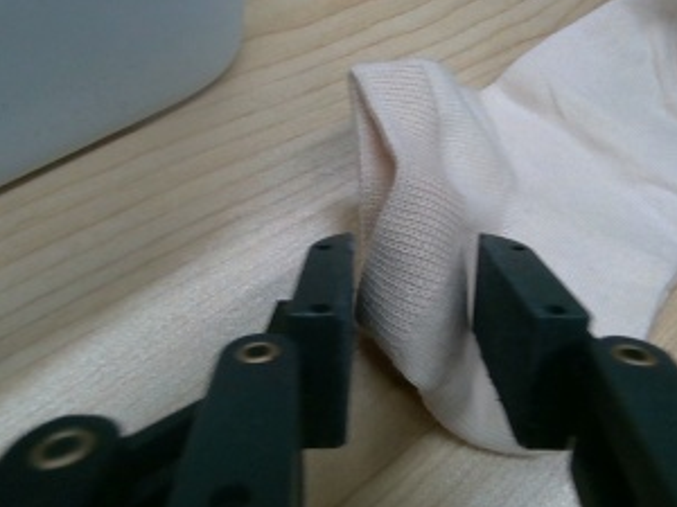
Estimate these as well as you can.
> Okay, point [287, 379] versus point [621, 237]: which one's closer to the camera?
The nearer one is point [287, 379].
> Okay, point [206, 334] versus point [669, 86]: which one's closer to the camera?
The nearer one is point [206, 334].
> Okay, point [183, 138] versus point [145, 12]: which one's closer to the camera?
The nearer one is point [145, 12].
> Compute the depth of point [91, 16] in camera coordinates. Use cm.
About 10.1 cm.
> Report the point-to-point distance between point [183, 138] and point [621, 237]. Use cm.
My estimate is 11.8 cm.
